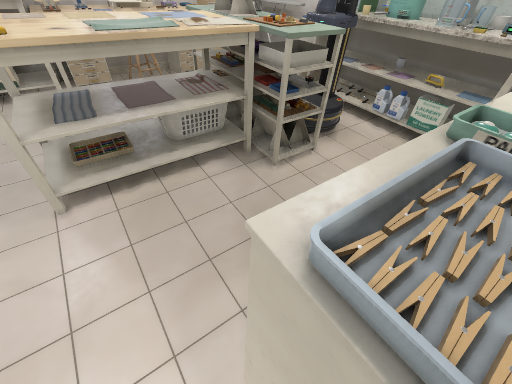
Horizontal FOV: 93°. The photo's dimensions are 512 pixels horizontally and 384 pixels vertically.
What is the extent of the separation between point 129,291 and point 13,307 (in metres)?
0.462

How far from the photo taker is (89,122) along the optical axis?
1.307 meters

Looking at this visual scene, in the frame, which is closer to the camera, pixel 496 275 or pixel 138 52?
pixel 496 275

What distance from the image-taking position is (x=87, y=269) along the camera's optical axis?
3.867 ft

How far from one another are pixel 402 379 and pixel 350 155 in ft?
6.737

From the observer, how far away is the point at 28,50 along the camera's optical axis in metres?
0.984

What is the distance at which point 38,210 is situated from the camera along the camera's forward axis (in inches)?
56.84

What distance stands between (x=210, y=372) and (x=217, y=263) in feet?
1.492

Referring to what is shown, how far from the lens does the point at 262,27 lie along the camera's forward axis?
1453 mm

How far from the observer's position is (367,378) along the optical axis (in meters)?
0.208

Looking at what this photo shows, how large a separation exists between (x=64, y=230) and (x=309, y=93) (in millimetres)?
1708

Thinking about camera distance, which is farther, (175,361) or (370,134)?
(370,134)

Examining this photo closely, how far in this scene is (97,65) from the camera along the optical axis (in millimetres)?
2764

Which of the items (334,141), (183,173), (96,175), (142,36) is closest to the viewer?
(142,36)

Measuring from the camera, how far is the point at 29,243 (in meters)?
1.272

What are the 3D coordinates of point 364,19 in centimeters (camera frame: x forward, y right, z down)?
(216.3, 96.4, -153.3)

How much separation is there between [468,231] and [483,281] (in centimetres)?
7.2

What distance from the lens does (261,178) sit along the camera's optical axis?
177.2 cm

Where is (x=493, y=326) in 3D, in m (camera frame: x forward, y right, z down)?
(0.210, 0.205, 0.116)

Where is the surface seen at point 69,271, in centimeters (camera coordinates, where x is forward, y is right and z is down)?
(116.8, -89.5, 38.2)

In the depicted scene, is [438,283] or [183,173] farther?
[183,173]

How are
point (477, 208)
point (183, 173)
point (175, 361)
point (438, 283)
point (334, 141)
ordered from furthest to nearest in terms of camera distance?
1. point (334, 141)
2. point (183, 173)
3. point (175, 361)
4. point (477, 208)
5. point (438, 283)

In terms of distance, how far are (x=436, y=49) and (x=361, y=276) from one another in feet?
9.823
